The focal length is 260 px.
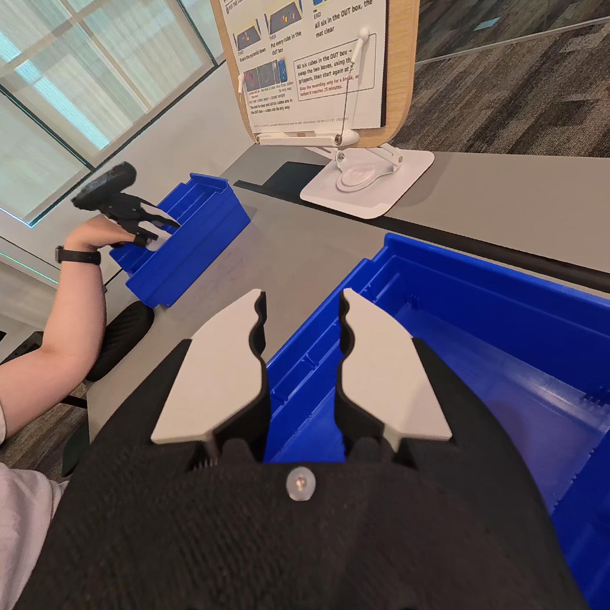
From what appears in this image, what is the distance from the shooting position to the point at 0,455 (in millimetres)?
1913

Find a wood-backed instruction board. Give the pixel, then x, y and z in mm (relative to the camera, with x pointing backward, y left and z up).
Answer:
(316, 66), at (-302, -14, 281)

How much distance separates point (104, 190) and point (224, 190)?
207 mm

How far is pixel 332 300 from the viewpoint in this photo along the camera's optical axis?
238 millimetres

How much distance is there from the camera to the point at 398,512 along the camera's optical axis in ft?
0.15

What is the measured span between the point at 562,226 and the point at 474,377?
20.1cm

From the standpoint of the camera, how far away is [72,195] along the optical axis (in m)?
2.22

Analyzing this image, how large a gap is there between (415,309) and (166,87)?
3192 millimetres

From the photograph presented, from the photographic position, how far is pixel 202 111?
100.46 inches

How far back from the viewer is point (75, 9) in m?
1.88

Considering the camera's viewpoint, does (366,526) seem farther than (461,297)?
No

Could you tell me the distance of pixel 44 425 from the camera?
187.2 cm

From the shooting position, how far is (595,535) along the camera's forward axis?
133 mm

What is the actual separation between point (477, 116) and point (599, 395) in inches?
79.37

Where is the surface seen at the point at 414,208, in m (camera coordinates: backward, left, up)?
(-0.390, -0.167, 0.147)

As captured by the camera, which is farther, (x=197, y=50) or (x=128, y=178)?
(x=197, y=50)

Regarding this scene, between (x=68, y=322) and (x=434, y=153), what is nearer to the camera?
(x=434, y=153)

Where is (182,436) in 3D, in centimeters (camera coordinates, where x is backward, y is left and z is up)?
(-6.3, 3.0, -3.2)
